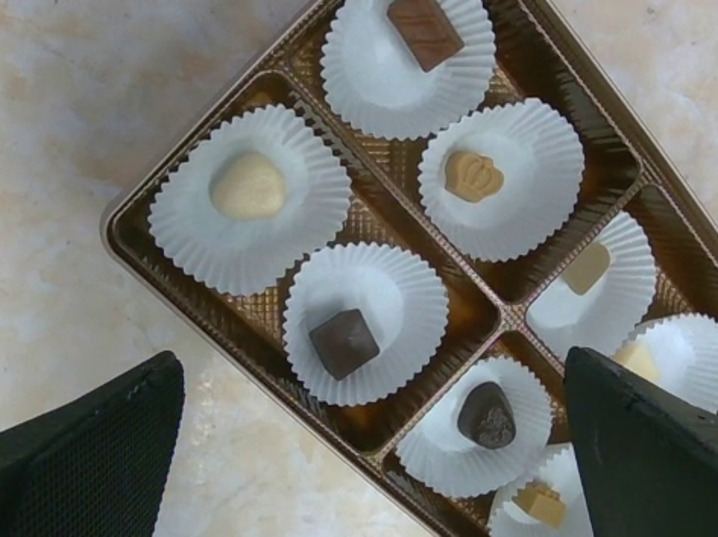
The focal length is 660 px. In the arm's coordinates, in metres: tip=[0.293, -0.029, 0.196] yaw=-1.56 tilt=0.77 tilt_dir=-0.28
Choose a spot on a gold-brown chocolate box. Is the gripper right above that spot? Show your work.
Gold-brown chocolate box: pixel (548, 69)
Where the gripper would land: (282, 278)
Gap right in the image ≈ 0.121 m
Gap up in the image ≈ 0.096 m
Image right, in the arm's axes = (cos(yaw), sin(yaw)) = (cos(-1.56), sin(-1.56)) = (0.011, -1.000)
Image up, in the arm's axes = (-sin(yaw), cos(yaw)) = (1.000, 0.011)
Move = gap right × image right + gap up × image up = 0.121 × (0.011, -1.000) + 0.096 × (1.000, 0.011) = (0.097, -0.120) m
Target = tip + move = (0.293, -0.029) + (0.097, -0.120) = (0.390, -0.149) m
Length of the move = √(0.097² + (-0.120)²) = 0.154 m
Lined up (within 0.02 m)? 0.154 ≥ 0.02, so no
